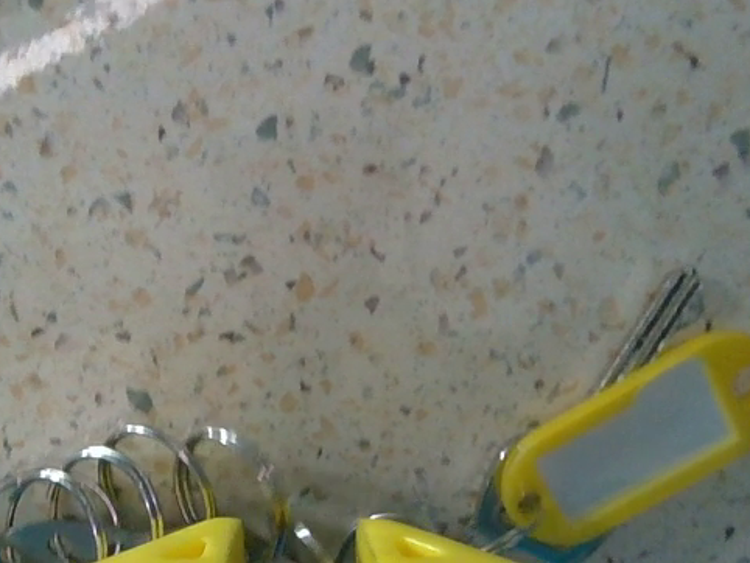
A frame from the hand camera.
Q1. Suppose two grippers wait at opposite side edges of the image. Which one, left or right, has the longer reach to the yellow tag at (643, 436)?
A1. Left.

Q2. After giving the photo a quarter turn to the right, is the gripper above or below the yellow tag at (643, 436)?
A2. Above.

